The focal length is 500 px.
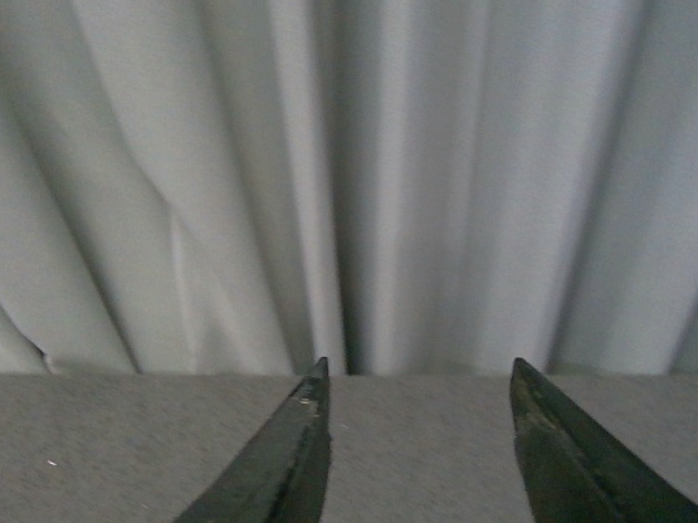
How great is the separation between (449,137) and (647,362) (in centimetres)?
30.0

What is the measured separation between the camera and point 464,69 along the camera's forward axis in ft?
1.22

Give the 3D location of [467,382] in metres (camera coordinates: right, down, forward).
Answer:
(0.111, 0.114, 0.467)

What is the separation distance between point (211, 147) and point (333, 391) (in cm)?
24.1

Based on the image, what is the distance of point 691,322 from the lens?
0.46m

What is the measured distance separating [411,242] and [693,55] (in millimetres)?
249

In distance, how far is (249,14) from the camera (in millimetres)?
329

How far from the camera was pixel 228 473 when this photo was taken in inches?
2.72

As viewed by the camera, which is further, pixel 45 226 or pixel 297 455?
pixel 45 226

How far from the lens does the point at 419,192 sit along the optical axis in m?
0.40

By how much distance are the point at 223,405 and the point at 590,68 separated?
1.297ft

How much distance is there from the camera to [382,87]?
346 mm

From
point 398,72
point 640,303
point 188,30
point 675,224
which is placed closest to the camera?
point 188,30

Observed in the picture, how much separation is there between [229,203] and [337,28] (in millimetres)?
147

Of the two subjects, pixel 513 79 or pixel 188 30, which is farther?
pixel 513 79

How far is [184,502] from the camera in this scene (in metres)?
0.37

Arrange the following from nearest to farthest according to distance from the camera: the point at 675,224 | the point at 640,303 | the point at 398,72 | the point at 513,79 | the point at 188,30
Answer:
1. the point at 188,30
2. the point at 398,72
3. the point at 513,79
4. the point at 675,224
5. the point at 640,303

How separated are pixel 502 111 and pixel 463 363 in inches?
10.40

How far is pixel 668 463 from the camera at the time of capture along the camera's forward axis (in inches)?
15.21

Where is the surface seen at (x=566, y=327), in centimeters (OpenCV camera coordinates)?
(21.8, 6.6, 49.3)

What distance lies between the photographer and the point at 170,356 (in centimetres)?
48.8

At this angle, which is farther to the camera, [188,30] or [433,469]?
[433,469]

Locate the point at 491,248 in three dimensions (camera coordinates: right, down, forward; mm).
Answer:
(127, -12, 444)
